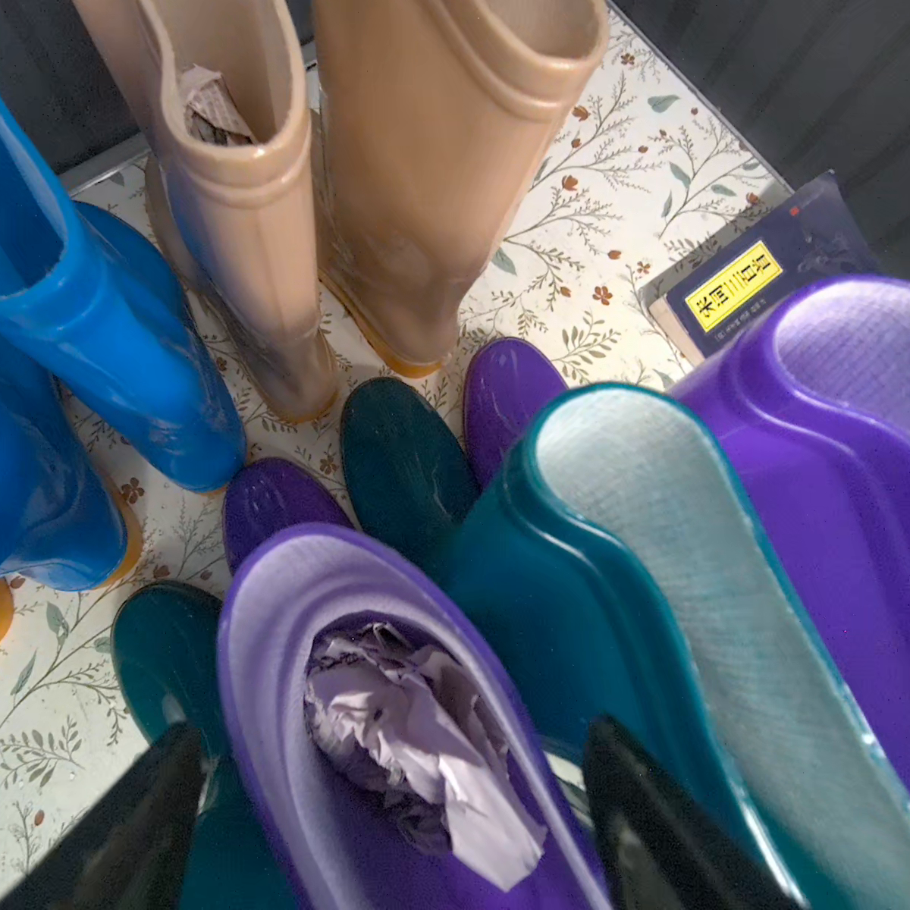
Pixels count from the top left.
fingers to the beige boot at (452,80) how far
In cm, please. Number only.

17.8

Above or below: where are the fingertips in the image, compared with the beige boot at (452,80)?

below

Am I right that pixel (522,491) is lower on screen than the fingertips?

no

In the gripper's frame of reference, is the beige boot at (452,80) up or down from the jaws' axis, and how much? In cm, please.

up 11.4

